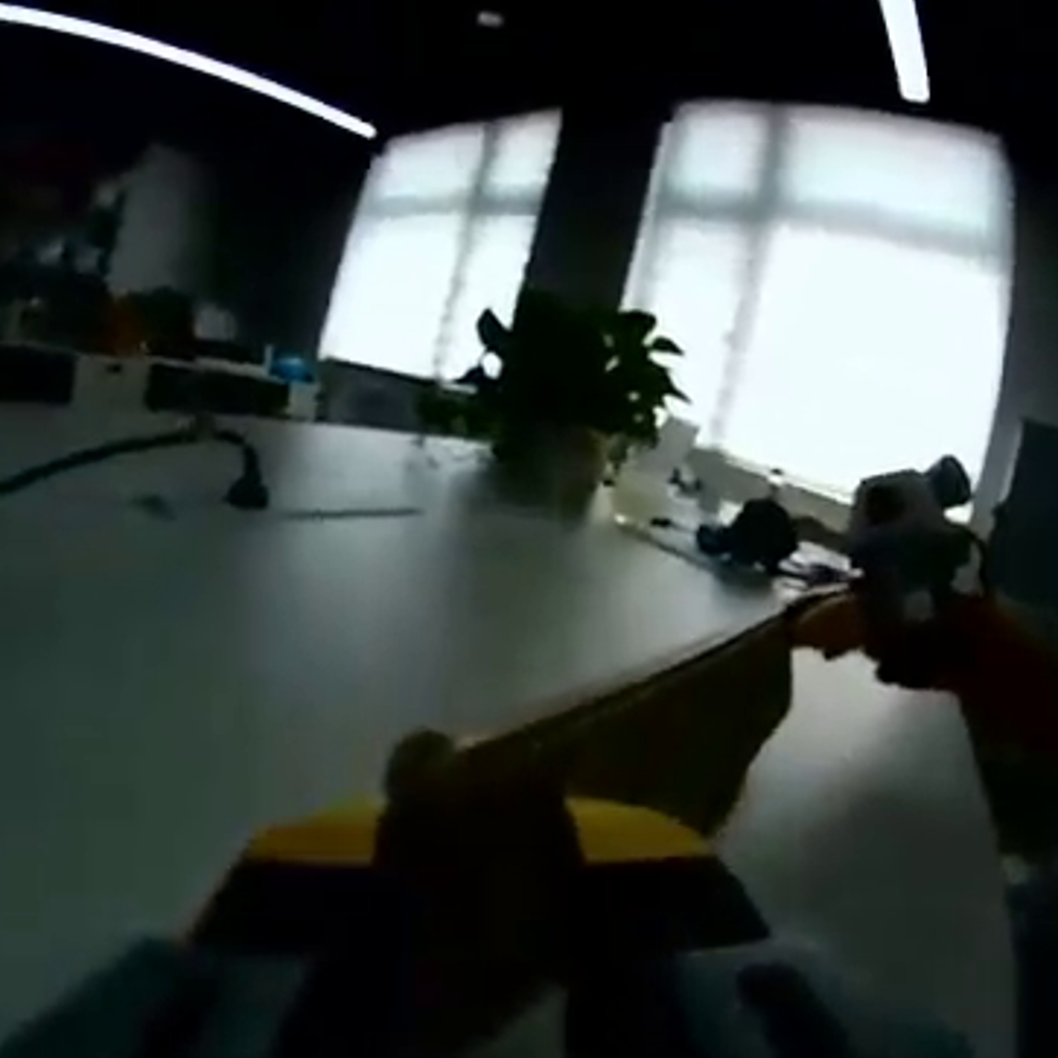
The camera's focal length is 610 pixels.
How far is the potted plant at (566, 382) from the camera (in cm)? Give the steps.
Real size ≈ 31.0 cm
Edge pixels: (507, 323), (629, 445)
Size in pixels = sqrt((629 - 507)^2 + (445 - 323)^2) = 173 px
Distance = focal length * real size / size in pixels = 610 * 31.0 / 173 = 109.3 cm
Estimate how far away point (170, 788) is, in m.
0.164
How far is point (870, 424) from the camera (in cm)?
201.3
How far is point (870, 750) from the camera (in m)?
0.305
